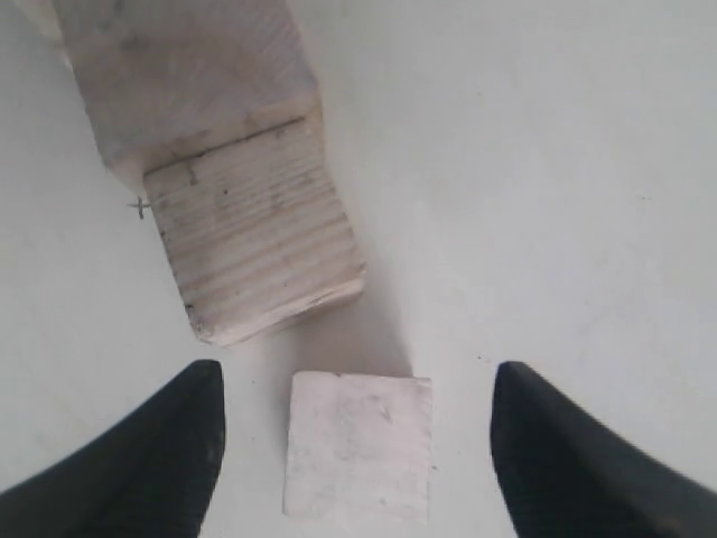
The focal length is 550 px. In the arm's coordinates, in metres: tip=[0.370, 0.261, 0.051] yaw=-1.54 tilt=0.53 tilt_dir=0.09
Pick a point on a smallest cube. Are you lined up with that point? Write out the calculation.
Smallest cube: at (359, 460)
Spot straight below the gripper: (356, 384)
Offset right in the picture ≈ 0.001 m
Offset up in the picture ≈ -0.019 m
Picture right, in the arm's axes = (cos(yaw), sin(yaw)) = (cos(-1.54), sin(-1.54)) = (0.031, -1.000)
Picture up, in the arm's axes = (-sin(yaw), cos(yaw)) = (1.000, 0.031)
Move = offset right · picture right + offset up · picture up = 0.001 · (0.031, -1.000) + (-0.019) · (1.000, 0.031) = (-0.019, -0.002) m
New position = tip + move = (0.370, 0.261) + (-0.019, -0.002) = (0.351, 0.259) m
Distance to move = √((-0.019)² + (-0.002)²) = 0.019 m
Lined up (within 0.02 m)? 0.019 < 0.02, so yes
